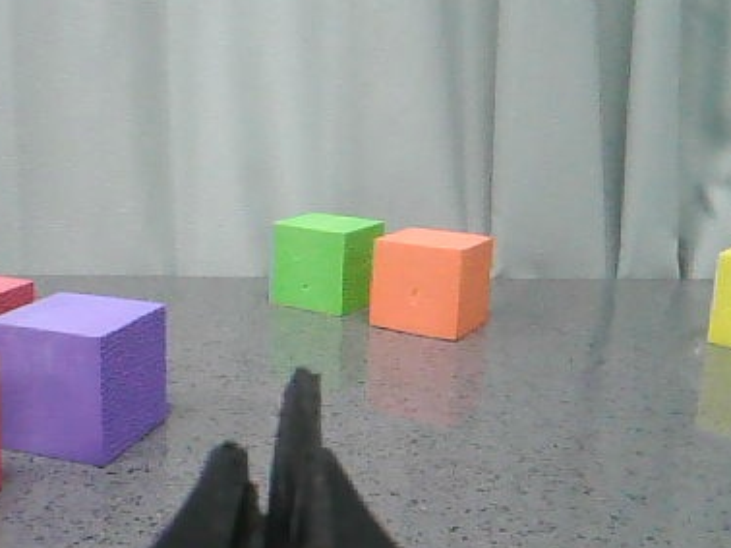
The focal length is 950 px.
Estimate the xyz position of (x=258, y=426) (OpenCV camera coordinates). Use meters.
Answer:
(-0.053, 0.075, 0.463)

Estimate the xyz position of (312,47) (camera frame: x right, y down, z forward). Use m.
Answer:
(-0.042, -0.178, 0.752)

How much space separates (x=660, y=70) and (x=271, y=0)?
0.310 m

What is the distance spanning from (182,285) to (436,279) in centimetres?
22.4

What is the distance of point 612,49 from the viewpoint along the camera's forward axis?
78.2cm

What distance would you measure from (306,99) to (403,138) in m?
0.083

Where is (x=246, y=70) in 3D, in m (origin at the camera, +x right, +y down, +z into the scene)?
(-0.094, -0.161, 0.750)

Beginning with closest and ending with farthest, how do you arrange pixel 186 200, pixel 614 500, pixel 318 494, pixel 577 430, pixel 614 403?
pixel 318 494 < pixel 614 500 < pixel 577 430 < pixel 614 403 < pixel 186 200

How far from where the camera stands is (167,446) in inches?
17.09

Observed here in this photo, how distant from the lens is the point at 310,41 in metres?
0.751

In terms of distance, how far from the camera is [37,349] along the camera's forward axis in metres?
0.404

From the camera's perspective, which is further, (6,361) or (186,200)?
(186,200)

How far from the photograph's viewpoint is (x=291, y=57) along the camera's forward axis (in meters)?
0.752

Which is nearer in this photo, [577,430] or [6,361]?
[6,361]

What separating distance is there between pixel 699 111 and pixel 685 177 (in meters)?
0.054

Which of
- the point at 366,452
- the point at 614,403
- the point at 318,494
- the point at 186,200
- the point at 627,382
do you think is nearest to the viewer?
the point at 318,494

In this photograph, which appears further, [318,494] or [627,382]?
[627,382]

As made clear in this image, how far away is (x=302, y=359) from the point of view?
57.1 cm

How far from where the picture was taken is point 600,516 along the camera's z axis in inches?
15.39

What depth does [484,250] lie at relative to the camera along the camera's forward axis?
63.8 centimetres

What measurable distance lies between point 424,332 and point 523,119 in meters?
0.229

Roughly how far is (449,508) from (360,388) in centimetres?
14.2

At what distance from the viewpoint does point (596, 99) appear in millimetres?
777
